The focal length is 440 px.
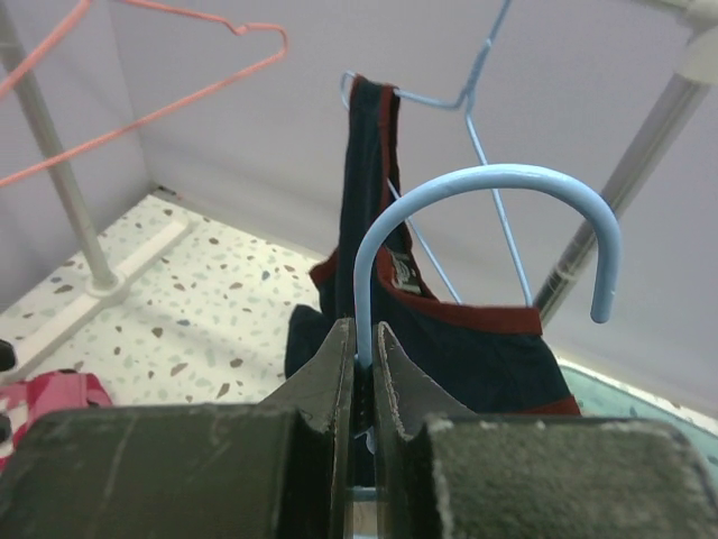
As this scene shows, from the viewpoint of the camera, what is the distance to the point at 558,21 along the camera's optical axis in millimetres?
466

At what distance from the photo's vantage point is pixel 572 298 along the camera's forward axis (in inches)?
27.45

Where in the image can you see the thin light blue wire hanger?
(486, 179)

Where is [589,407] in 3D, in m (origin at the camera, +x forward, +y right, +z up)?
(0.685, 0.347, -0.204)

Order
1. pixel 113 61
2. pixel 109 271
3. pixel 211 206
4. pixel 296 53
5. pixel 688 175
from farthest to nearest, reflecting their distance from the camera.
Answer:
pixel 211 206 > pixel 113 61 > pixel 109 271 > pixel 296 53 > pixel 688 175

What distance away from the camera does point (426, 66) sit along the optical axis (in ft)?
1.799

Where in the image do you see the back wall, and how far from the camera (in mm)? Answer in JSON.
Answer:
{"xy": [223, 124], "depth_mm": 728}

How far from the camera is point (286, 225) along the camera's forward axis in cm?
83.0

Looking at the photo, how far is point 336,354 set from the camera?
10.7 cm

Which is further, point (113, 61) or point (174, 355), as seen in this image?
point (113, 61)

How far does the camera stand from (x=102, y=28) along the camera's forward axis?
26.24 inches

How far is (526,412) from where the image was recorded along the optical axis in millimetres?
270

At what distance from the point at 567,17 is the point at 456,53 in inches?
4.87

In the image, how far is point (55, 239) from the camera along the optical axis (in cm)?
72.9

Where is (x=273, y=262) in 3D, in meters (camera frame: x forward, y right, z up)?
(0.783, -0.168, 0.025)

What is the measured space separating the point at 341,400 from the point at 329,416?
0.010 meters

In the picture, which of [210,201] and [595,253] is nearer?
[595,253]

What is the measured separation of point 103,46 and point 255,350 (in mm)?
530

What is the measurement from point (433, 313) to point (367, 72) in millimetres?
392
